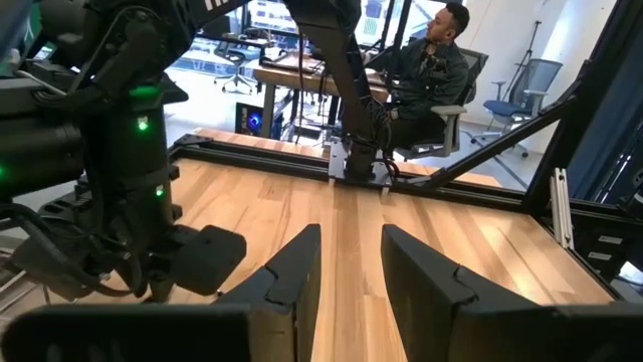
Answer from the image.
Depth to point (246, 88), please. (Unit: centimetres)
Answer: Maybe 391 cm.
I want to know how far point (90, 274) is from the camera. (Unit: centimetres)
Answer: 23 cm, roughly.
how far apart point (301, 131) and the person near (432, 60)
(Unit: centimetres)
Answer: Roughly 124 cm.
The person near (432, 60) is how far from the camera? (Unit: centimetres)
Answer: It's roughly 186 cm from the lens.
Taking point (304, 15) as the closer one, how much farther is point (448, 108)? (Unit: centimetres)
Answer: Estimated 155 cm.
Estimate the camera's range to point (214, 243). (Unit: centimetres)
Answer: Approximately 26 cm.
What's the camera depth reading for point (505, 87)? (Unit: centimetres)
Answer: Looks like 363 cm.
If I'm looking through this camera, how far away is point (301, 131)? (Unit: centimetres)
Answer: 276 cm, roughly.
